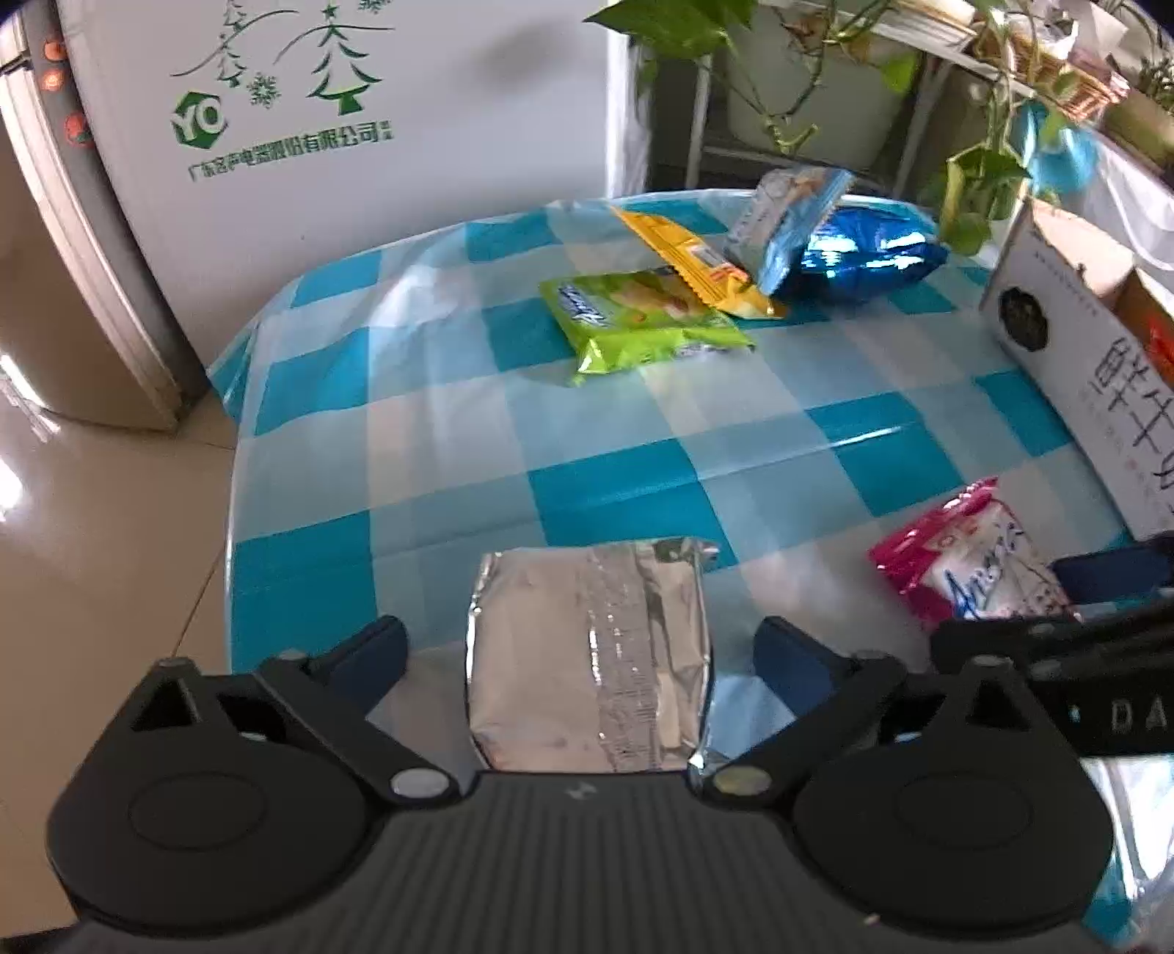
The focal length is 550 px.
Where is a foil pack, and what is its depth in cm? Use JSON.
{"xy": [585, 643], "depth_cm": 12.6}
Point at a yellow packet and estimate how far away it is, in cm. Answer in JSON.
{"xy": [719, 282], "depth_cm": 20.2}
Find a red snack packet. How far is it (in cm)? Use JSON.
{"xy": [963, 561], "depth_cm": 14.6}
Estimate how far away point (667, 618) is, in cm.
12.8
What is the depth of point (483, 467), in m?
0.190
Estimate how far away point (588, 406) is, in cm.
20.7
